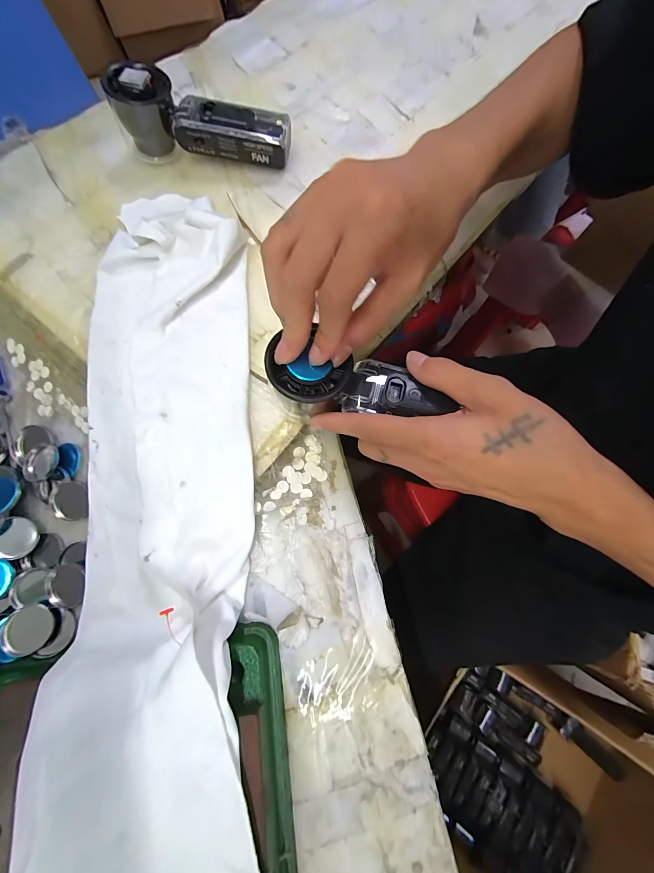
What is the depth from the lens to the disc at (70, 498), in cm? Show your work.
Edges: (68, 480), (68, 521)
Actual size across the view ≈ 3.2 cm
Apparent size = 521 - 480 = 41 px
Focal length ≈ 330 px
Depth = focal length · actual size / apparent size = 330 · 3.2 / 41 = 25.8 cm
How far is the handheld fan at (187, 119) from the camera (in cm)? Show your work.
Edges: (101, 82), (289, 153)
Actual size across the view ≈ 19.2 cm
Apparent size = √((289 - 101)² + (153 - 82)²) = 201 px
Depth = focal length · actual size / apparent size = 330 · 19.2 / 201 = 31.5 cm
